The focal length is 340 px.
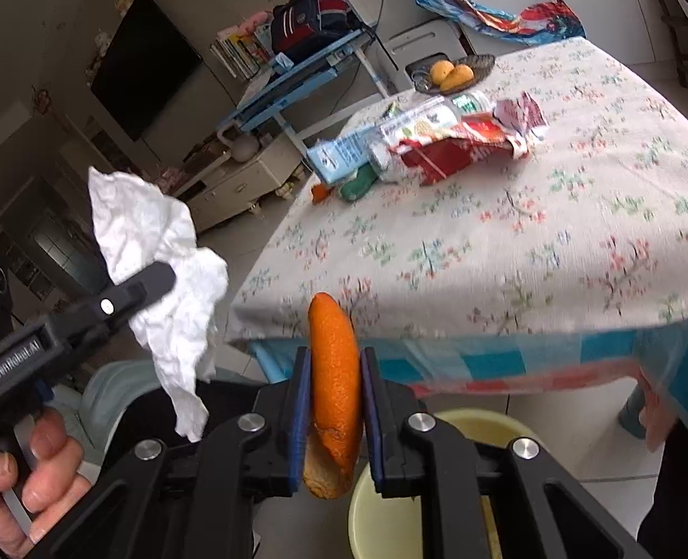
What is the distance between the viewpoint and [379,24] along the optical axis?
124.0 cm

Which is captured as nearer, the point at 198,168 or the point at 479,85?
the point at 479,85

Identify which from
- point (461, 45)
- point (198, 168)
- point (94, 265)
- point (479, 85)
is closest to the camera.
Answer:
point (479, 85)

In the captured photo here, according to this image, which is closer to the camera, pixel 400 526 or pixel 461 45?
pixel 400 526

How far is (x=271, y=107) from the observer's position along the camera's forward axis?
4.208ft

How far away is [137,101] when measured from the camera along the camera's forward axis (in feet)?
6.297

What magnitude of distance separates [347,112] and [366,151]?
1.313 meters

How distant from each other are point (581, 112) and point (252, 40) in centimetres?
169.3

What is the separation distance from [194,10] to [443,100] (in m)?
1.940

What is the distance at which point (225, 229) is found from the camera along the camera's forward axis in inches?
87.47

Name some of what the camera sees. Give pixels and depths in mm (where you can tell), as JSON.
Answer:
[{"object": "yellow bin", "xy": [391, 540], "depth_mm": 313}, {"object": "red wrapper", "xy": [462, 145]}, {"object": "flowered table", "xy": [528, 259], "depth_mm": 185}, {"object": "plastic bottle", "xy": [425, 123]}]

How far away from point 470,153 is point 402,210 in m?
0.088

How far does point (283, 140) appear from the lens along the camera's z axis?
5.732 feet

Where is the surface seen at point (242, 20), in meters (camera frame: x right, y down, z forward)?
(-0.544, -1.402, 1.361)

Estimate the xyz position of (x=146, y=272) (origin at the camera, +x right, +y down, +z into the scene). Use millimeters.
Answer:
(-100, -3, 149)

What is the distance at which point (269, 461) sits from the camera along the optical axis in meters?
0.069

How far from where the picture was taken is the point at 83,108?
214.3cm

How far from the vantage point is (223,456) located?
6.6cm
